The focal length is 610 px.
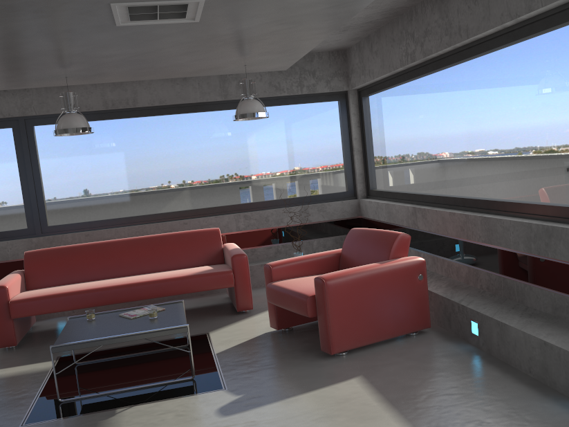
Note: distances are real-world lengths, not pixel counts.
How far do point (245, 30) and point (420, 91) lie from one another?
99.6 inches

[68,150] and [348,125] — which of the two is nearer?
[68,150]

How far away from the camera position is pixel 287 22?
4685mm

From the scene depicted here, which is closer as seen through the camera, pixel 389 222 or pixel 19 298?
pixel 19 298

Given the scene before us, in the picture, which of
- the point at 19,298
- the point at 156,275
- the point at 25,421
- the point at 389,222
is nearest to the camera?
the point at 25,421

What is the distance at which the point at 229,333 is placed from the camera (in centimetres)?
594

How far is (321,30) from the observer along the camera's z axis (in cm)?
509

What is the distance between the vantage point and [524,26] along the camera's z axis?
4.60 meters

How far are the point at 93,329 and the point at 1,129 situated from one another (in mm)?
3897

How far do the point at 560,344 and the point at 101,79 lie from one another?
201 inches

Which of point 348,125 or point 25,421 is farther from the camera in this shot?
point 348,125

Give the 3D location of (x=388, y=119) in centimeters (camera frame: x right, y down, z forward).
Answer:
(129, -116, 760)

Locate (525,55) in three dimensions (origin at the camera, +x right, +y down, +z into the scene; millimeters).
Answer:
(1858, -1213, 4711)

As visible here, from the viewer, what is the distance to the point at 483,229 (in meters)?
5.25

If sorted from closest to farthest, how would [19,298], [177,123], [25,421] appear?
[25,421] < [19,298] < [177,123]

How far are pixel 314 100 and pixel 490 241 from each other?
12.9ft

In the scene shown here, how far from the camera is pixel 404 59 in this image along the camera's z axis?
647 cm

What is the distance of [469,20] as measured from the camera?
5100 millimetres

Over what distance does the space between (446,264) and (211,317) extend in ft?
8.41

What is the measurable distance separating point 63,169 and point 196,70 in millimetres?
2479

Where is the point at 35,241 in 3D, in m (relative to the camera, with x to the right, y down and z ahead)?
(-3.10, 0.35, 7.71)

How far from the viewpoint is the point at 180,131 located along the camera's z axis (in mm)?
8114

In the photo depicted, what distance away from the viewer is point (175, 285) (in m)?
6.40
